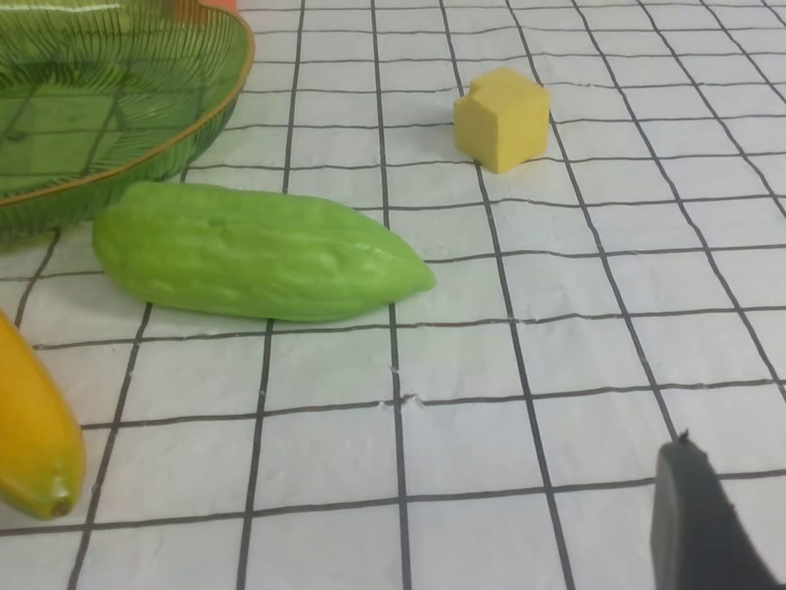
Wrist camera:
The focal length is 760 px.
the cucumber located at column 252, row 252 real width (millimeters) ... 48
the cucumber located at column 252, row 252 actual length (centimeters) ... 13.1
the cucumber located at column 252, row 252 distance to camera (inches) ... 10.9
